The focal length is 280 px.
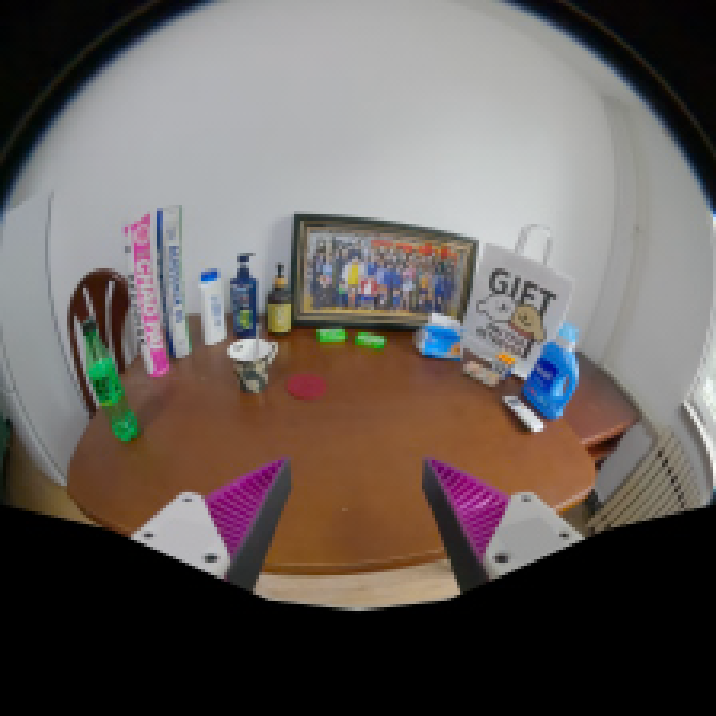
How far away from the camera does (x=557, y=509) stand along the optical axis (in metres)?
0.372

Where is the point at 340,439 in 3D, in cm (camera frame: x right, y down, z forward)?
(-3.3, 15.2, 50.2)

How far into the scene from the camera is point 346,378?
670 millimetres

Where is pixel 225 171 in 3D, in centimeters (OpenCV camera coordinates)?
(-41.6, -58.1, 65.1)

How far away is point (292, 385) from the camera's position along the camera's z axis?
0.619m

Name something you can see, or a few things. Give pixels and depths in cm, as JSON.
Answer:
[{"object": "dark bottle", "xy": [244, 298], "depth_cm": 71.0}, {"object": "white bottle", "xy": [212, 308], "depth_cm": 67.5}, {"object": "round brown wooden table", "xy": [353, 449], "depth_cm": 48.5}, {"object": "small metal cup", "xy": [254, 365], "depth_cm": 53.4}, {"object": "pink box", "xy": [145, 289], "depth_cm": 45.8}, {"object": "blue bottle", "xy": [554, 375], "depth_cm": 59.0}]

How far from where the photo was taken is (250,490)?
11.4 cm

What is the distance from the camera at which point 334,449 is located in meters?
0.480

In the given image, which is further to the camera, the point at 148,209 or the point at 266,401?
the point at 148,209

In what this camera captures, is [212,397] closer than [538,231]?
Yes

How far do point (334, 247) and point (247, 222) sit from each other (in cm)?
29.4

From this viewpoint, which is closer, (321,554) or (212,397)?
(321,554)

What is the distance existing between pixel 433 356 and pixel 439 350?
1.11 inches

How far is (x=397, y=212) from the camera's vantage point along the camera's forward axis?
821 millimetres

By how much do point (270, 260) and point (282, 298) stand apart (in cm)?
19.3

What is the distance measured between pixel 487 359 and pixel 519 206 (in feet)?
2.094

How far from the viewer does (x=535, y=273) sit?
647 millimetres

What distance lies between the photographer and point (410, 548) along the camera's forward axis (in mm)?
325
